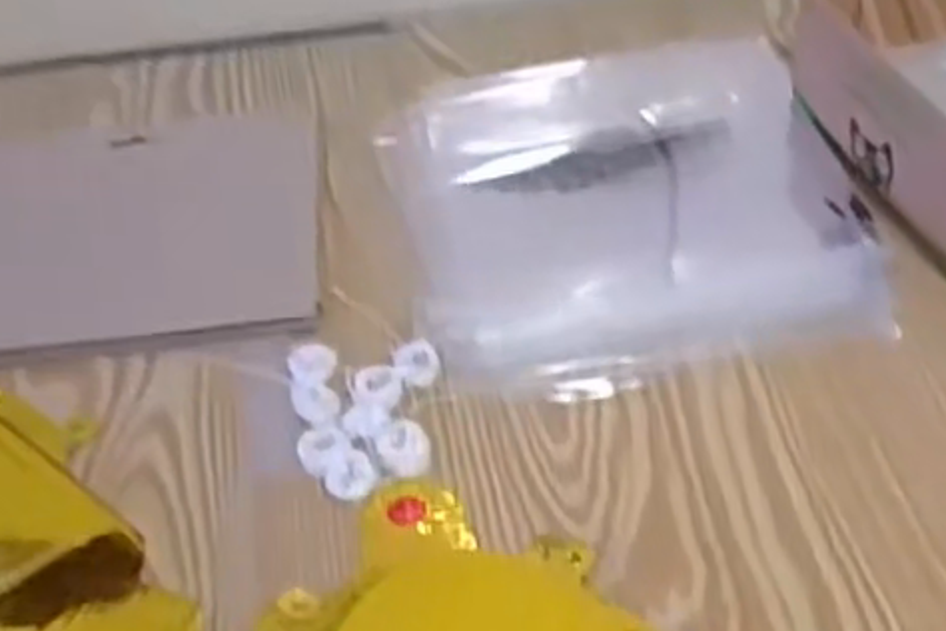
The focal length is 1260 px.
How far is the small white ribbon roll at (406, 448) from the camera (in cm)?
50.6
